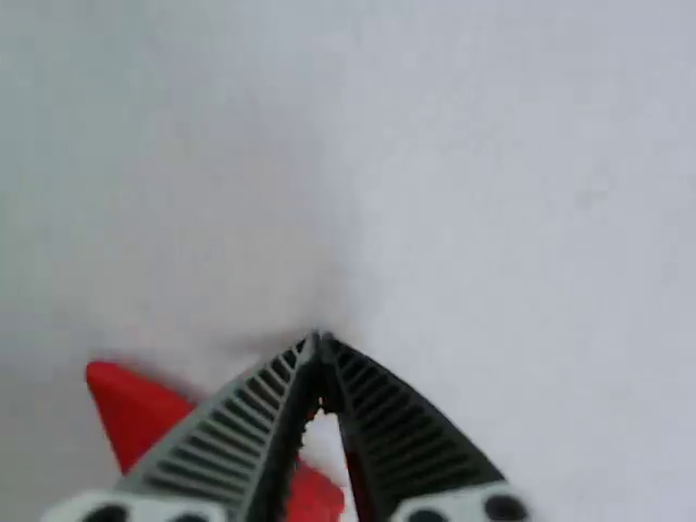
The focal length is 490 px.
The spot at <506, 271> is at a depth of 5 inches.
Seen from the camera, the spot at <563, 484> lies at a depth of 6 inches.
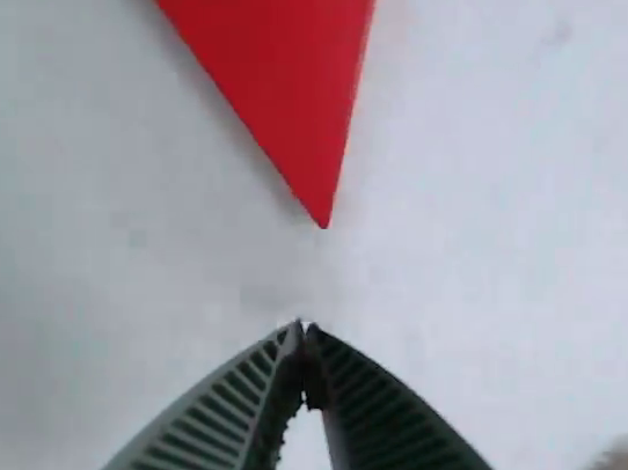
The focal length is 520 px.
The spot at <581, 156> is at a depth of 5 inches.
Seen from the camera, the spot at <9, 29> lies at a depth of 4 inches.
